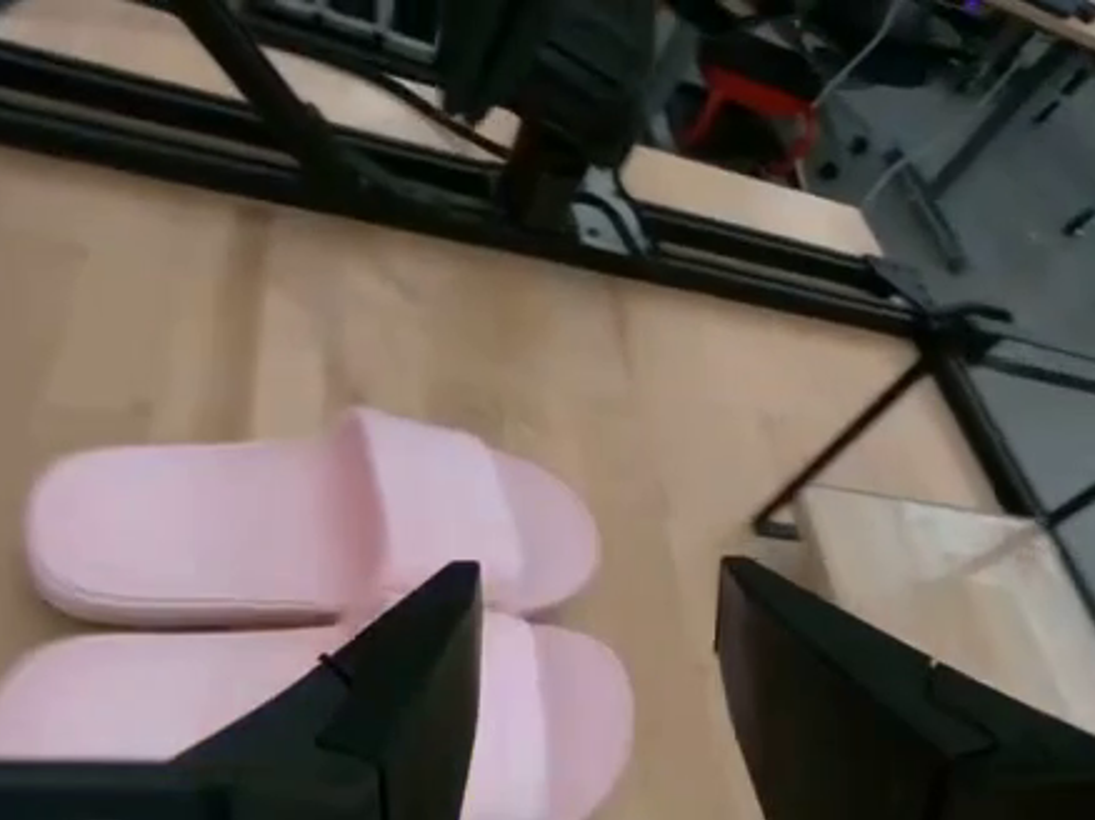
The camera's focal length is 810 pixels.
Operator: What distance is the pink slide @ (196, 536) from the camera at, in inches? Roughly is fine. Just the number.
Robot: 13
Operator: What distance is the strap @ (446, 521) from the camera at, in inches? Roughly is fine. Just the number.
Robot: 14
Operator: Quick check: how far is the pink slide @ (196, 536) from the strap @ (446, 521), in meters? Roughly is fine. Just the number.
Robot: 0.10
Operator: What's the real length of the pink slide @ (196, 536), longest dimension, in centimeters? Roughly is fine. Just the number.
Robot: 25
